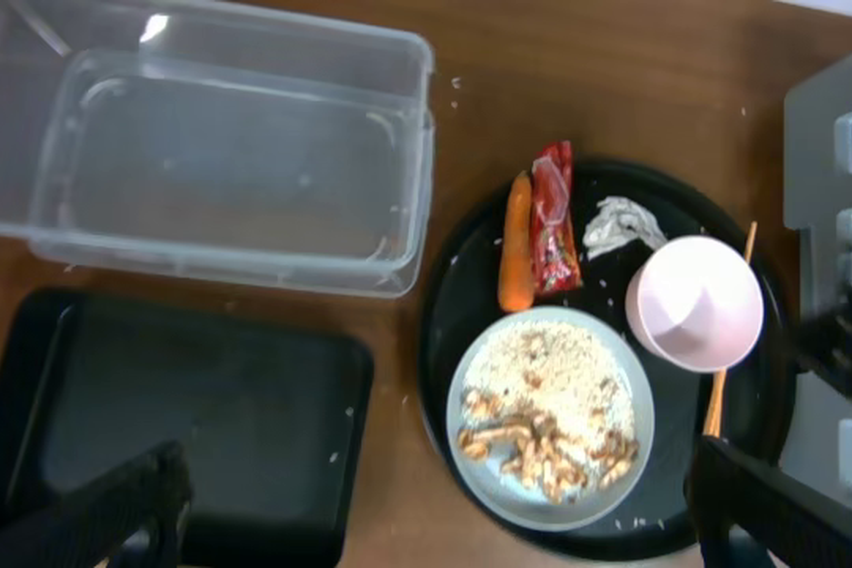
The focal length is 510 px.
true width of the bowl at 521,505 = 0.19 meters
